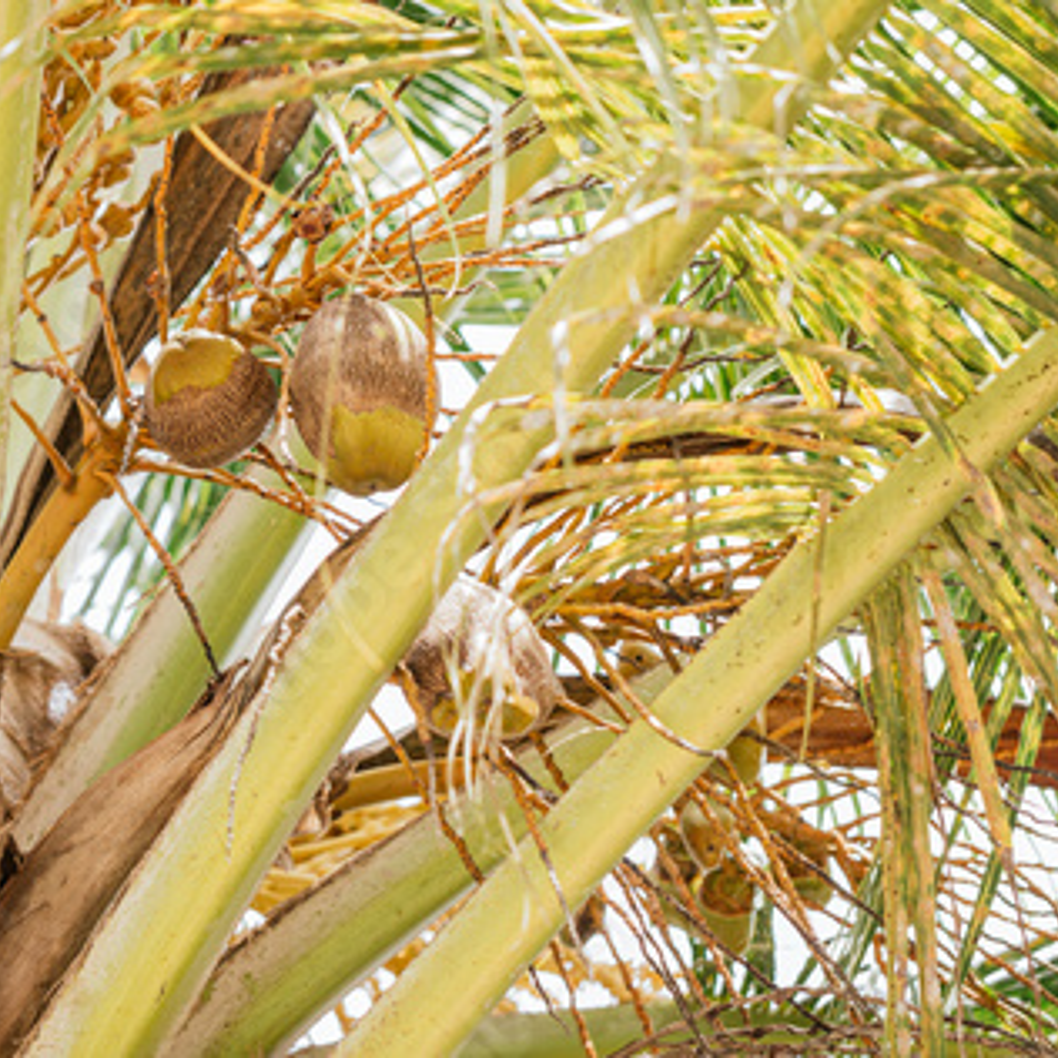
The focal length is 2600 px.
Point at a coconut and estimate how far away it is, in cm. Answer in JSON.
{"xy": [363, 393], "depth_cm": 248.3}
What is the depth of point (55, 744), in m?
3.101
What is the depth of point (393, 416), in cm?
249.9
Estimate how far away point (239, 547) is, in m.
3.214
